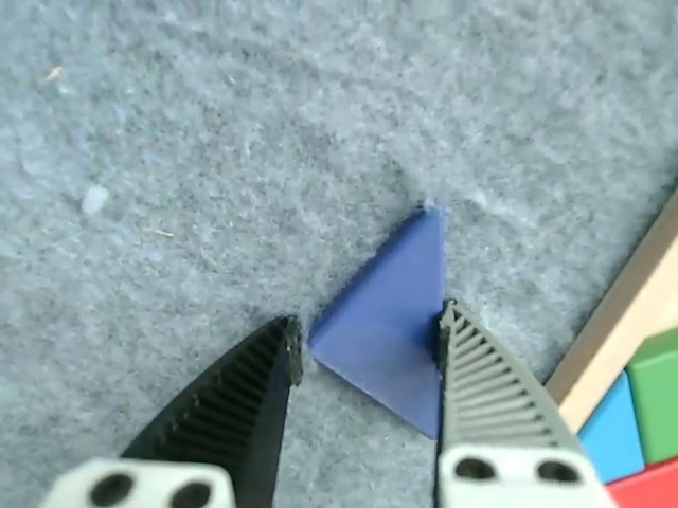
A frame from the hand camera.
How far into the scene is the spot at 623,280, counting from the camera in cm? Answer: 12.2 cm.
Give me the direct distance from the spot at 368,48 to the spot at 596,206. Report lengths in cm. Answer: 6.7 cm.
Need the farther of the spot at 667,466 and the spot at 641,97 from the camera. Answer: The spot at 667,466.
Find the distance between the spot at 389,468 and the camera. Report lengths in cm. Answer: 13.9 cm.
